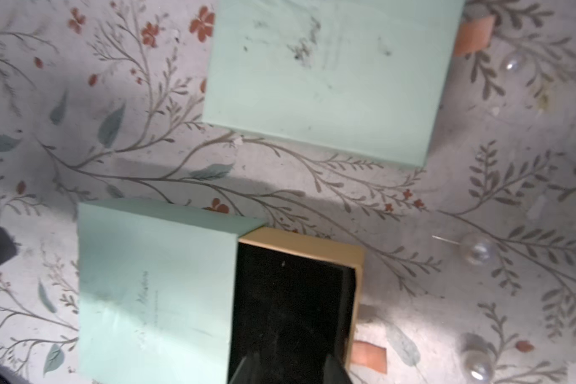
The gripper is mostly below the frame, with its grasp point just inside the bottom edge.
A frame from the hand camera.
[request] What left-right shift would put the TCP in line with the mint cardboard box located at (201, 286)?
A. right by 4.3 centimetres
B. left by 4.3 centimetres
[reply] B
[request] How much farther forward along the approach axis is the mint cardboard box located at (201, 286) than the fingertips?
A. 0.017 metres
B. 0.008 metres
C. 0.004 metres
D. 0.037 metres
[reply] D
